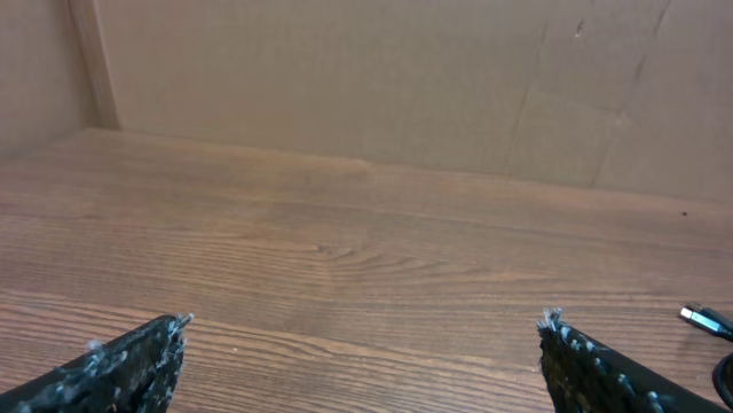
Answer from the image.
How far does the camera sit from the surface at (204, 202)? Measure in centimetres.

about 46.7 centimetres

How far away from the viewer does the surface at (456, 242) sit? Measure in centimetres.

about 42.9 centimetres

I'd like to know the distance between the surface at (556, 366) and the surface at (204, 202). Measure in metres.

about 0.455 metres

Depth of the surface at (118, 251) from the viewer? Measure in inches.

about 14.7 inches

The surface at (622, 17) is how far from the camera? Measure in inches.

about 19.2 inches

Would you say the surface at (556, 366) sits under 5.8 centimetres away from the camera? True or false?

false

